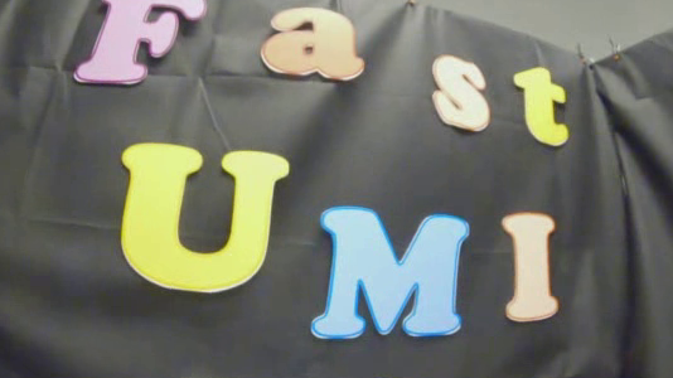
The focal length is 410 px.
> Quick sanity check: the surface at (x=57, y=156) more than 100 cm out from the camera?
No
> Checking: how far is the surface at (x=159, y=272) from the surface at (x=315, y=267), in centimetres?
Approx. 32.6 cm
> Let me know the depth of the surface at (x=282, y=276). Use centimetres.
Approx. 80.9 cm
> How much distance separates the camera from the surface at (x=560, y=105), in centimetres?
Approx. 119.5 cm
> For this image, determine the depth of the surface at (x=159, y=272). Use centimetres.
Approx. 72.5 cm
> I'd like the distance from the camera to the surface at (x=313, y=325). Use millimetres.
Approx. 795 mm
